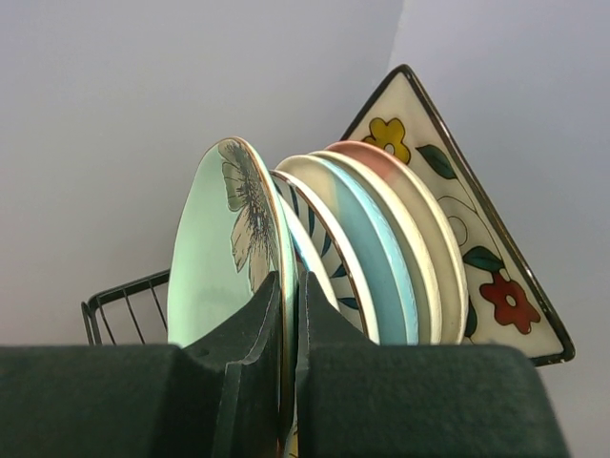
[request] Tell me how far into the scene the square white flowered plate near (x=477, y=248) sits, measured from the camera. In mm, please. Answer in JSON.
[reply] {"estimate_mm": 245}
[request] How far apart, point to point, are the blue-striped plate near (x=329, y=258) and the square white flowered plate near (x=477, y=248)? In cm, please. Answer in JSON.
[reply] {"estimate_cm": 10}
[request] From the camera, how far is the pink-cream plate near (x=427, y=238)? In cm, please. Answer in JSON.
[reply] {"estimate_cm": 24}
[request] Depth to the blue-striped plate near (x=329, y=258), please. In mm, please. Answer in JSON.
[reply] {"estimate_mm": 223}
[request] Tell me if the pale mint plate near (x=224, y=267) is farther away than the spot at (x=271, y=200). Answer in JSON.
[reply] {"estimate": true}
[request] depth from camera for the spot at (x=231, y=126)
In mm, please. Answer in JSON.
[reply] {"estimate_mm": 337}
